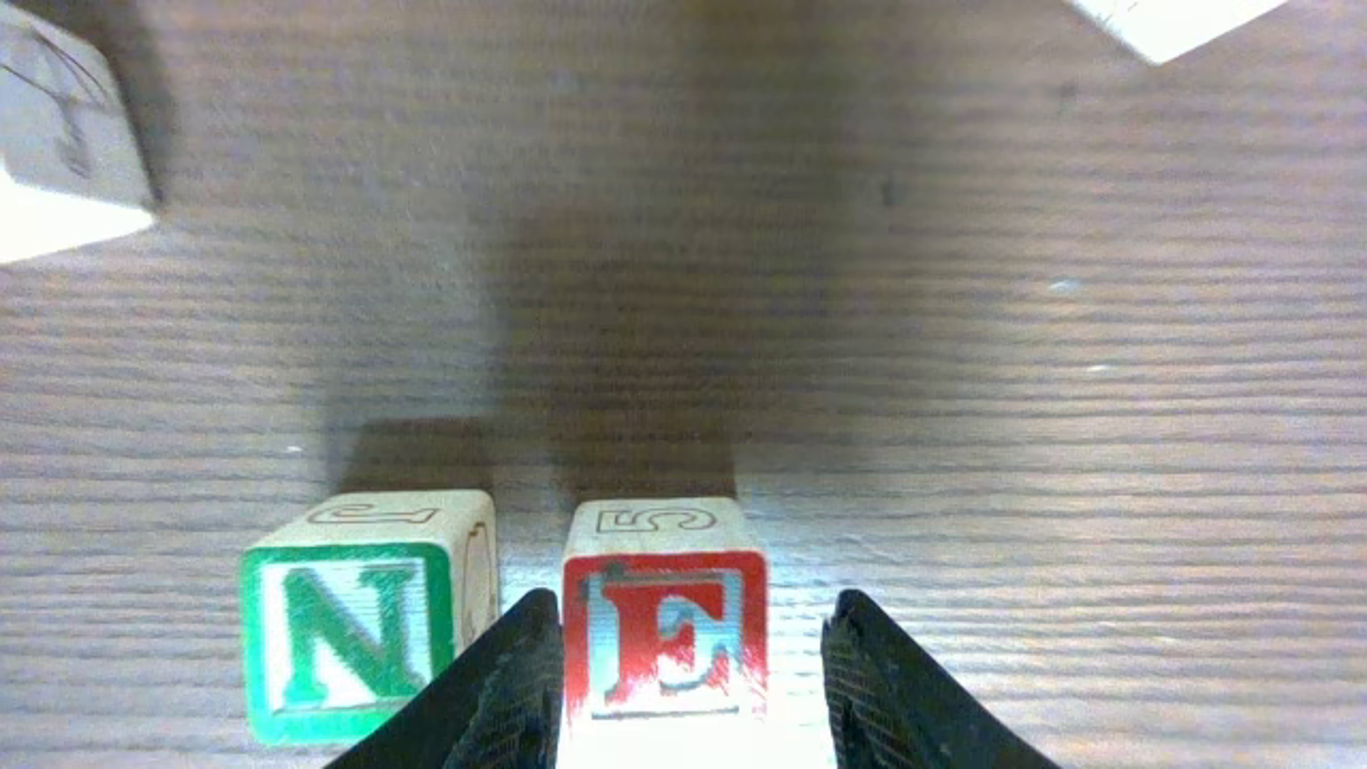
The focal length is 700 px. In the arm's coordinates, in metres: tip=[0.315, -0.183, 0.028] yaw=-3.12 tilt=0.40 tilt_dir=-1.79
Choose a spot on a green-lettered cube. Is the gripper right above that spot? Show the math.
Green-lettered cube: at (372, 577)
Spot straight below the gripper: (678, 614)
Gap right in the image ~ -0.043 m
Gap up in the image ~ 0.006 m
Image right, in the arm's axes = (cos(yaw), sin(yaw)) = (cos(-3.12), sin(-3.12)) = (-1.000, -0.022)
Image up, in the arm's axes = (-sin(yaw), cos(yaw)) = (0.022, -1.000)
Move = gap right * image right + gap up * image up = -0.043 * (-1.000, -0.022) + 0.006 * (0.022, -1.000) = (0.043, -0.005) m
Goal = tip + move = (0.315, -0.183) + (0.043, -0.005) = (0.358, -0.188) m
Length of the move = sqrt(0.043**2 + (-0.005)**2) = 0.043 m
Lined up (within 0.02 m)? 0.043 >= 0.02, so no
